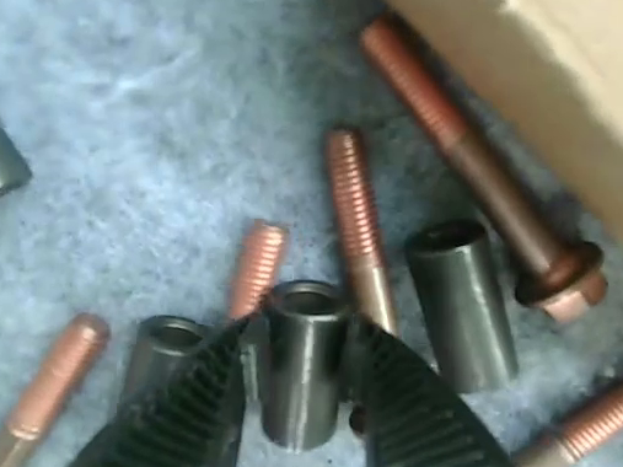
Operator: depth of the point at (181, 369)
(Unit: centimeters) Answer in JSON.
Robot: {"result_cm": 10.2}
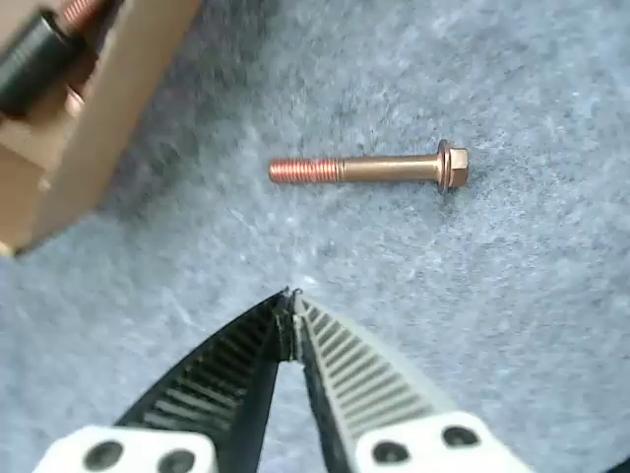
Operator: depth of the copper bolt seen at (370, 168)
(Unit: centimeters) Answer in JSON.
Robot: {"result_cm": 17.1}
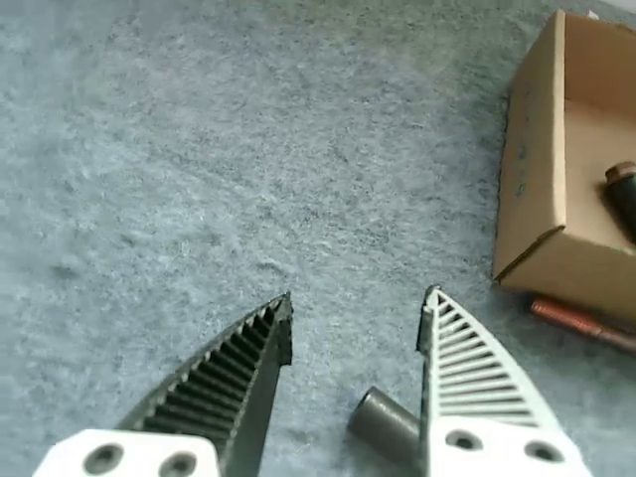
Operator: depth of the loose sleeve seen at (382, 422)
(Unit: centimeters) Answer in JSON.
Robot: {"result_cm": 15.7}
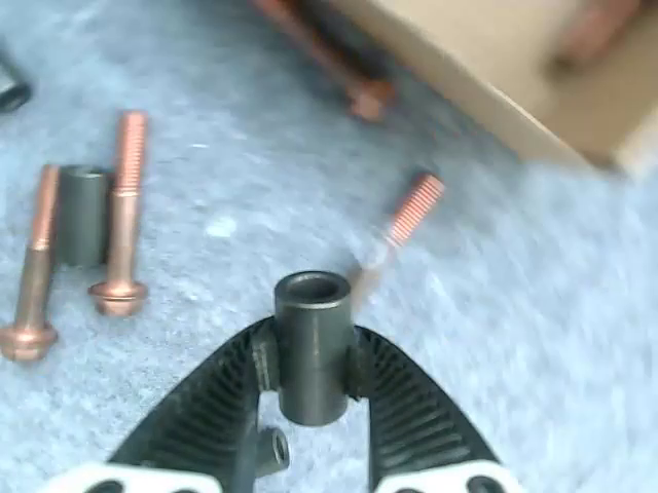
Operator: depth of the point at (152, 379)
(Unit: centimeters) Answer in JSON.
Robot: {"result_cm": 19.4}
